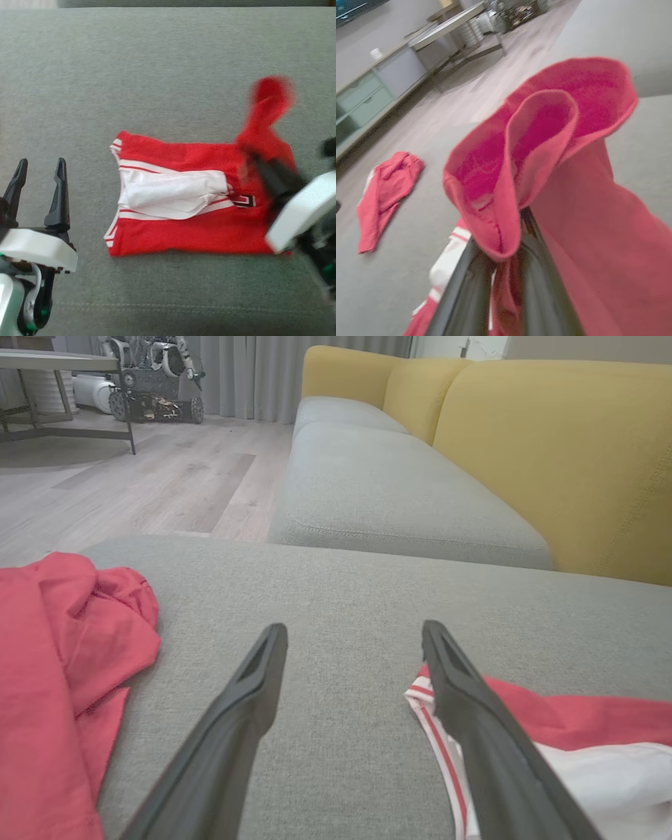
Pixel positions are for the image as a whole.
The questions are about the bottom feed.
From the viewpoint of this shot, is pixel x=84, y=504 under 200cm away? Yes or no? yes
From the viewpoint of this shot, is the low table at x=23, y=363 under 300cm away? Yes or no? yes
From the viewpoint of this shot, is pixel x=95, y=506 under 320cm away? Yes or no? yes
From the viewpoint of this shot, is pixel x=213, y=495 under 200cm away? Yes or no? yes
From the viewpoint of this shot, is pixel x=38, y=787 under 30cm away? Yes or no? yes
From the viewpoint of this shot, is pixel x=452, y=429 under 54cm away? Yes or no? no
